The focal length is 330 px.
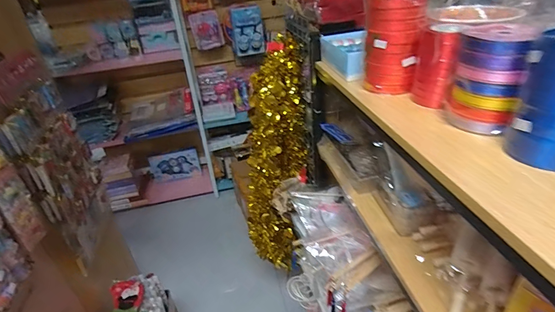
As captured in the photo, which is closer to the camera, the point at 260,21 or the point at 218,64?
the point at 260,21

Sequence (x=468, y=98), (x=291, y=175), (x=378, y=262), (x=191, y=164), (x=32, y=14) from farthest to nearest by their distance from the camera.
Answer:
(x=191, y=164)
(x=32, y=14)
(x=291, y=175)
(x=378, y=262)
(x=468, y=98)

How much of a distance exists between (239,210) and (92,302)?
1.503 m

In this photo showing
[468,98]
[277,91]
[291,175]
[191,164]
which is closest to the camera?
[468,98]

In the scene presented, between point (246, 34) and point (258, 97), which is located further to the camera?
point (246, 34)

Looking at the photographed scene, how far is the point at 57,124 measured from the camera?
3.295 feet

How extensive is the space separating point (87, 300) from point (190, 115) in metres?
1.243

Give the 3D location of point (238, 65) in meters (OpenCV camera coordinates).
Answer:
(-0.286, -0.660, 2.400)

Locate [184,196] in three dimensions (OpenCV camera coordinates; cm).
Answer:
(-73.3, 31.7, 260.1)

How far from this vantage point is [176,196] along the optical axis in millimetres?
2591

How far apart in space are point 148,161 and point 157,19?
1.095 m

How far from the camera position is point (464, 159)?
0.428 meters

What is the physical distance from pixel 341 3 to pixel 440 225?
61.1 centimetres

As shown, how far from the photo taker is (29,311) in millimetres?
793

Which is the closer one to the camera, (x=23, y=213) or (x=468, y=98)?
(x=468, y=98)

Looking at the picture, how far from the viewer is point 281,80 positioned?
1026 millimetres

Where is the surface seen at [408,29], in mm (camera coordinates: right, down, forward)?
(225, -217, 565)

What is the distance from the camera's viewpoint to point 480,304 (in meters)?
0.498

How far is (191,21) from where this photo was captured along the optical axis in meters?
2.035

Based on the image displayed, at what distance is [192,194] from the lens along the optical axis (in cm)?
259.2

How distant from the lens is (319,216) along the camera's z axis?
903 mm

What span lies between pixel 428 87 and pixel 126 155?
7.403 feet

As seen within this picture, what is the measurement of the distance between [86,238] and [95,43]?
4.222ft
